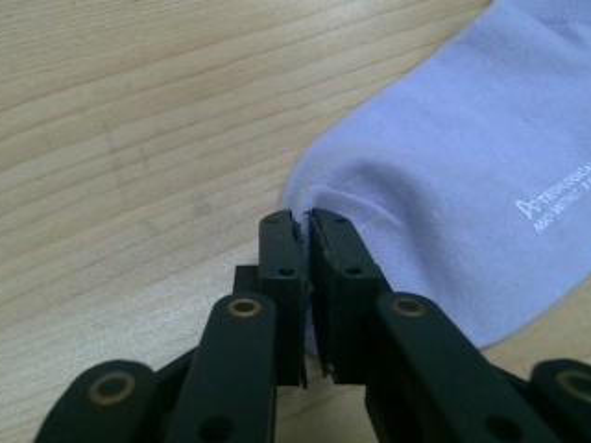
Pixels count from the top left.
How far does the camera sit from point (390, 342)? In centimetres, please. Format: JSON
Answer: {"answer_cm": 6.6}
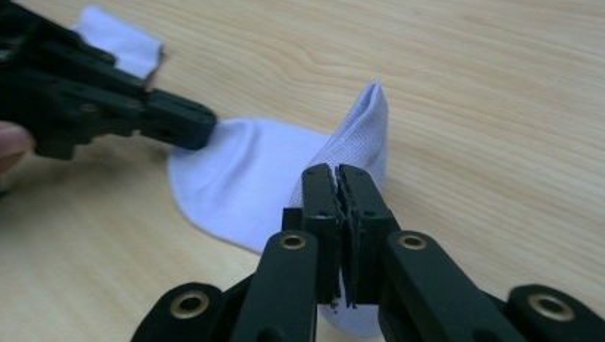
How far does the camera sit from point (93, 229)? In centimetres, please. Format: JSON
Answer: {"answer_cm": 17.7}
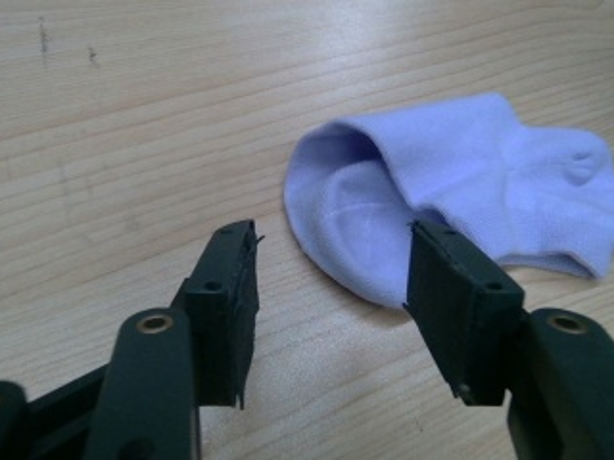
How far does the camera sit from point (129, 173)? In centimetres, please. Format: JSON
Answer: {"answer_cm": 16.2}
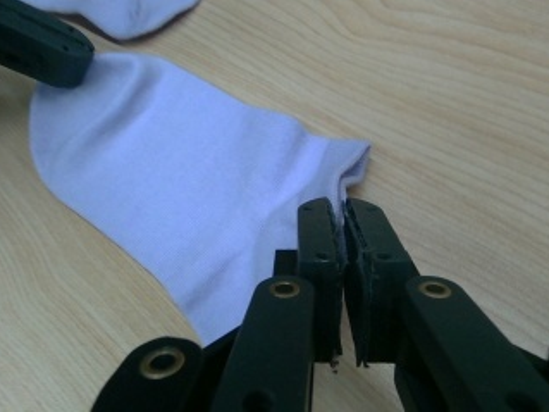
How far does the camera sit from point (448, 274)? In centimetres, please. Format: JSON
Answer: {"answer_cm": 12.2}
